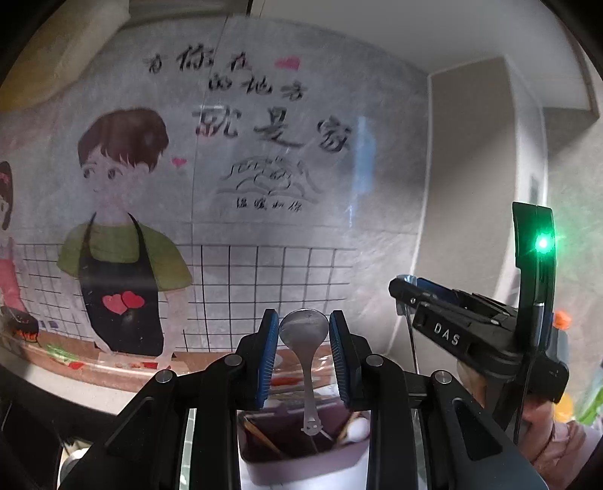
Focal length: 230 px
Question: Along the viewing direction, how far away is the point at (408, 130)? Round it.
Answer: 0.35 meters.

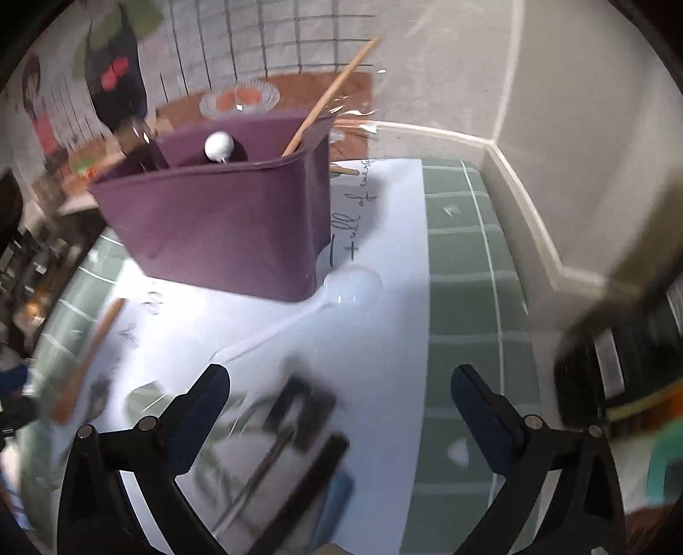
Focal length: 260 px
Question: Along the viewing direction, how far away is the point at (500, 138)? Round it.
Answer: 0.22 meters.

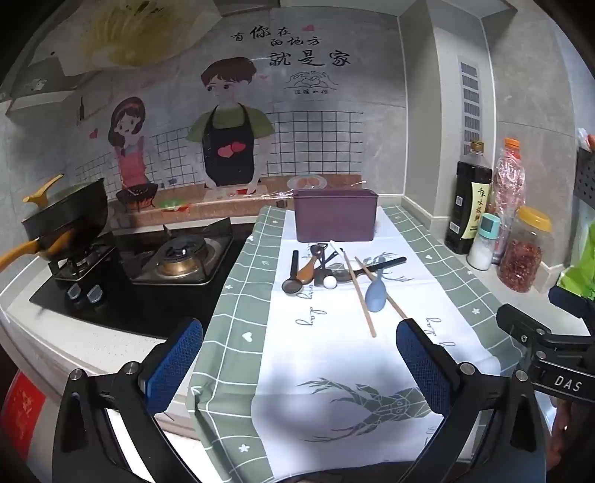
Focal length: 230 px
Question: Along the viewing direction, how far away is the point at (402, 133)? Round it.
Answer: 0.58 meters.

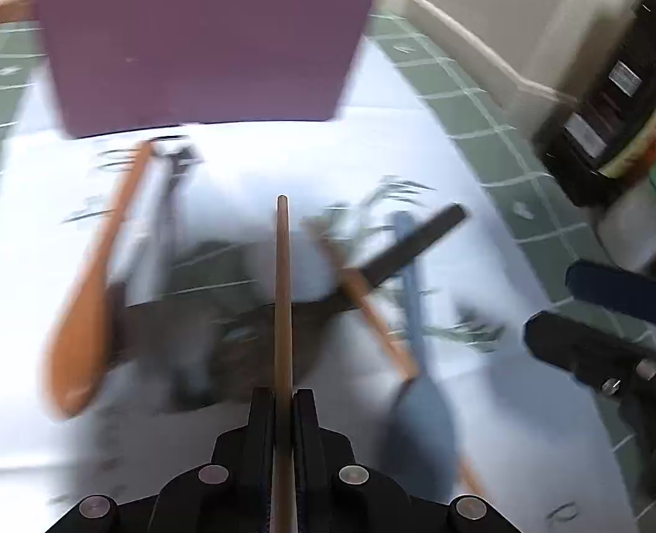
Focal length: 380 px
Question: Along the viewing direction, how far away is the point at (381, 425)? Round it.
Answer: 0.14 meters.

